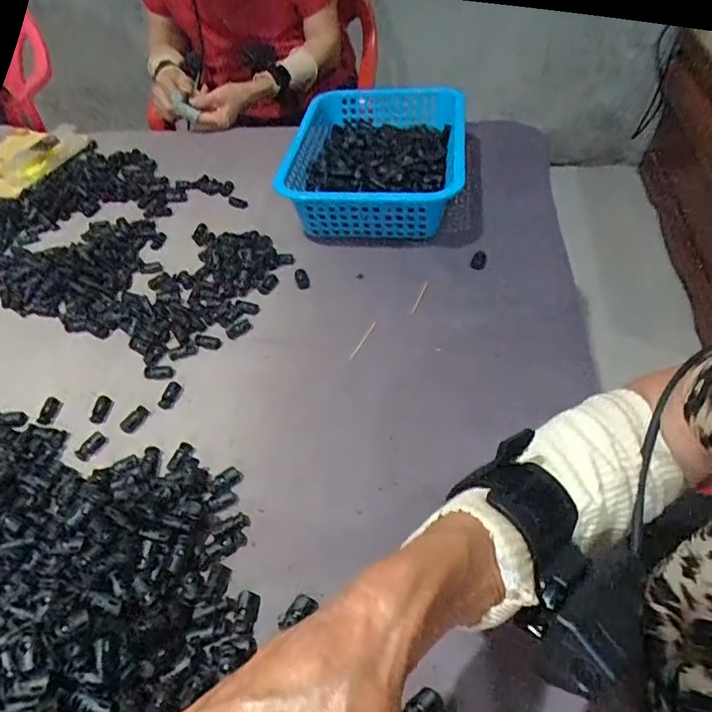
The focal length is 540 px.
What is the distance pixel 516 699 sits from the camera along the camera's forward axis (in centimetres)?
33.5

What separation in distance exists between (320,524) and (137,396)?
22.9 cm

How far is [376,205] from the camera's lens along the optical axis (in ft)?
2.040

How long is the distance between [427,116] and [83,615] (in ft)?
2.308

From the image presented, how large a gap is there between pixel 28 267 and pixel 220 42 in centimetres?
62.7

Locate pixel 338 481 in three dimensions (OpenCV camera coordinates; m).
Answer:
(-0.014, 0.104, 0.448)

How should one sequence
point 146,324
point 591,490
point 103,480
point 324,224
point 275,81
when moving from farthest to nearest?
point 275,81 → point 324,224 → point 146,324 → point 103,480 → point 591,490

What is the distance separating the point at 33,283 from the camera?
0.648 metres

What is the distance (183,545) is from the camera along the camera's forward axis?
0.403 m

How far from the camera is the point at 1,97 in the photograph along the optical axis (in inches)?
46.39

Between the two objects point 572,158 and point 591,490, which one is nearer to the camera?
point 591,490

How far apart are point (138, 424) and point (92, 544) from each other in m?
0.134

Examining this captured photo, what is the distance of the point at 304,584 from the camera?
394 mm

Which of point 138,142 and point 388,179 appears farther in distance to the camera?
point 138,142

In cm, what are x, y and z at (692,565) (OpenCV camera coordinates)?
(17.4, 10.9, 28.0)

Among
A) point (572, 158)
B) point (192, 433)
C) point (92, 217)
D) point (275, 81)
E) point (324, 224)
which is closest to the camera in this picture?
point (192, 433)

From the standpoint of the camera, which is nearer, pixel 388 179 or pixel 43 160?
pixel 388 179

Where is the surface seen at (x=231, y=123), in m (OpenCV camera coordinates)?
(-0.216, -0.404, 0.940)

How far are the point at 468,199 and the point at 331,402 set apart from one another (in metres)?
0.322

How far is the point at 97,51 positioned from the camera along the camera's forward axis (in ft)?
5.071

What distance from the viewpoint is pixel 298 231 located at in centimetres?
67.9

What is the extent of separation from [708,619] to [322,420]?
311 millimetres

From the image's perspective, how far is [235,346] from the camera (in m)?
0.568
